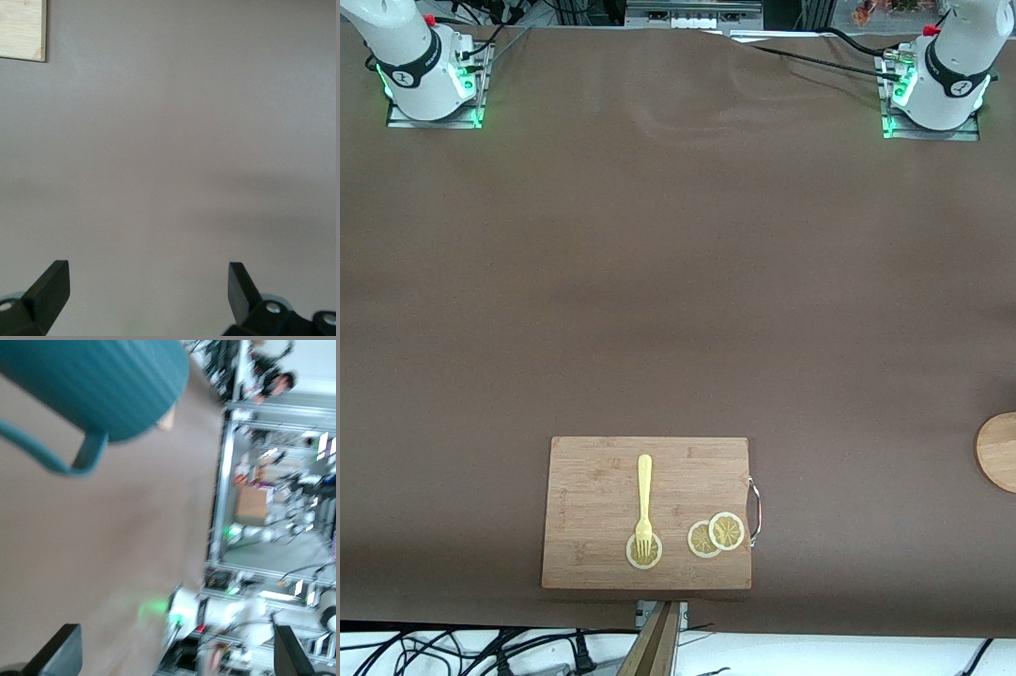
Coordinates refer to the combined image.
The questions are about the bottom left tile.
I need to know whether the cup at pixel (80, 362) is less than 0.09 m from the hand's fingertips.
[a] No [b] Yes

[a] No

